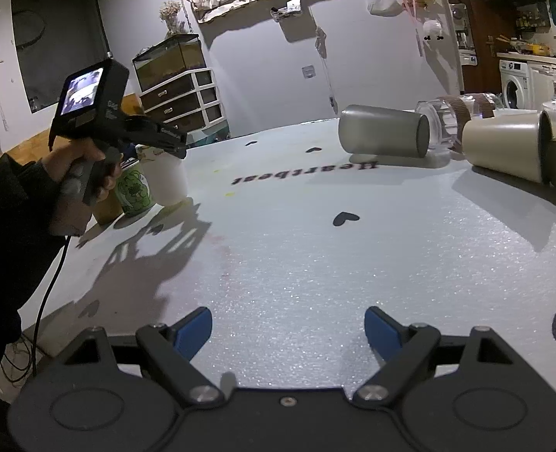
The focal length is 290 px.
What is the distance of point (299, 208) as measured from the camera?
0.995 feet

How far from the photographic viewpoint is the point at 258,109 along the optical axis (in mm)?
1317

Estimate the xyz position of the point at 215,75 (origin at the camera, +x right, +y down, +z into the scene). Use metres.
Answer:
(-0.316, -0.749, 1.276)

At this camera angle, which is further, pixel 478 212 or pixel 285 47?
pixel 285 47

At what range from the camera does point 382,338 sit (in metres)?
0.107

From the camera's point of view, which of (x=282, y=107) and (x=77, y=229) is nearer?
(x=77, y=229)

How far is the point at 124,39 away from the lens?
4.127ft

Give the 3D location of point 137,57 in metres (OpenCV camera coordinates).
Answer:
(-0.697, -0.836, 1.119)

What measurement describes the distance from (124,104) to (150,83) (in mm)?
315

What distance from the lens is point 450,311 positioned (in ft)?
0.462

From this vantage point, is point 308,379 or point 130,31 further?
point 130,31

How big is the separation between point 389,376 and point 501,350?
40 millimetres

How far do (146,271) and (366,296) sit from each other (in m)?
0.221

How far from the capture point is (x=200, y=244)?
0.972 ft

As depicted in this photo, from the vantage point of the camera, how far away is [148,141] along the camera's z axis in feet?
0.973

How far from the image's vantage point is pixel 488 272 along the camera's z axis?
0.500 ft

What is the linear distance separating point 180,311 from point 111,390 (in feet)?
0.552
